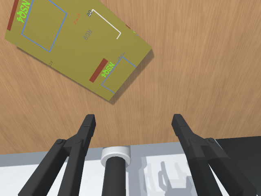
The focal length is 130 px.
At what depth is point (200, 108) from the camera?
31.2cm

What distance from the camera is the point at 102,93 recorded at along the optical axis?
26.8cm

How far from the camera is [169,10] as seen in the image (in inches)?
8.13

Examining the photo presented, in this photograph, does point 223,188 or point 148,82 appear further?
point 223,188

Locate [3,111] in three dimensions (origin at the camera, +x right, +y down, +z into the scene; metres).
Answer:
(-0.291, 0.031, 0.295)

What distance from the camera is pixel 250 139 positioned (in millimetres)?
1422

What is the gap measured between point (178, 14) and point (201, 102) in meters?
0.20

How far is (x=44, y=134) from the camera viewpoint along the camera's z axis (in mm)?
336

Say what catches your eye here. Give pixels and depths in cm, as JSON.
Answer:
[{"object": "book", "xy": [78, 41], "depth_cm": 21.5}]

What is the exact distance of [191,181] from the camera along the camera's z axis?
0.49 meters

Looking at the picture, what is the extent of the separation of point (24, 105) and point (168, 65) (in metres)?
0.33

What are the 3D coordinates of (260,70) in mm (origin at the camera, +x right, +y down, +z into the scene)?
(270, -58, 266)

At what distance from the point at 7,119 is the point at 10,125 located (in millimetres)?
22

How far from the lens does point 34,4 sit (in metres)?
0.19

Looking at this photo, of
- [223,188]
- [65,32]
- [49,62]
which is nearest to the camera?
[65,32]

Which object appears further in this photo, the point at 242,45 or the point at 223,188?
the point at 223,188

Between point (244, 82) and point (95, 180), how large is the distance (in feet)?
1.90

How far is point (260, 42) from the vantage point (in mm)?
238
